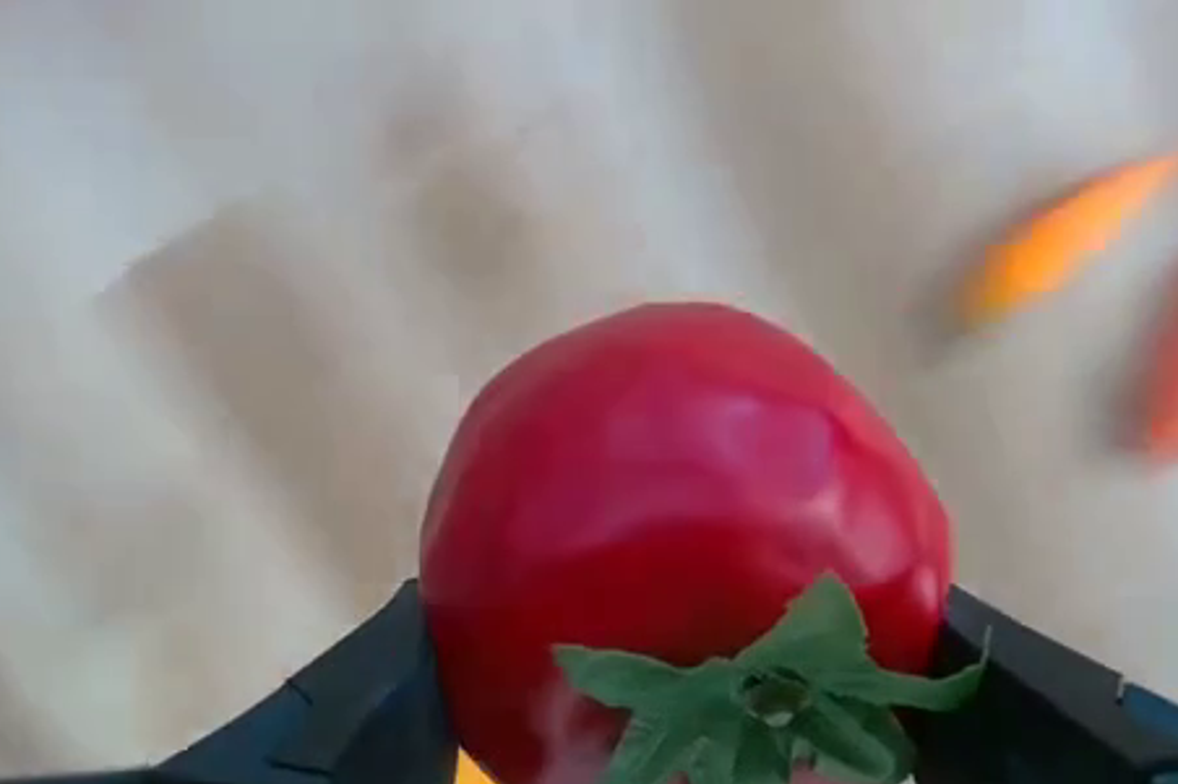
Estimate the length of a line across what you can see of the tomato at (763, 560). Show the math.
Real size ≈ 5.9 cm
Edges: (430, 634), (946, 521)
Size in the image = √((946 - 430)² + (634 - 521)²) = 528 px
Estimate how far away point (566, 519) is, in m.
0.09
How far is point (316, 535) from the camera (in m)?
0.22
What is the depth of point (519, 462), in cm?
8.9
